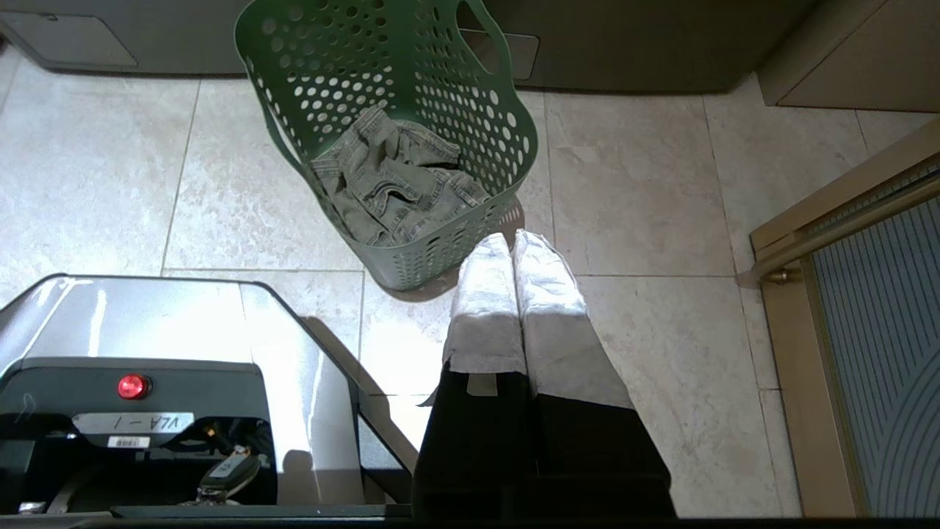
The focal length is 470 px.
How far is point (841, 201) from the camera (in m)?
0.652
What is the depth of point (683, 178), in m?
0.891
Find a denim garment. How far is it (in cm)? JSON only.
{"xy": [399, 192], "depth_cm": 76.7}
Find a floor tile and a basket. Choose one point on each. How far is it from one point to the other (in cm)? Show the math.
Floor tile: at (634, 182), depth: about 88.3 cm
Basket: at (341, 56), depth: about 71.7 cm
Gap in the image plane: about 53.3 cm
Depth gap = 88.3 - 71.7 = 16.6 cm
Distance = sqrt(gap in the image plane^2 + depth gap^2) = sqrt(53.3^2 + 16.6^2) = 55.8 cm
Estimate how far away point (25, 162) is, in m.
0.816
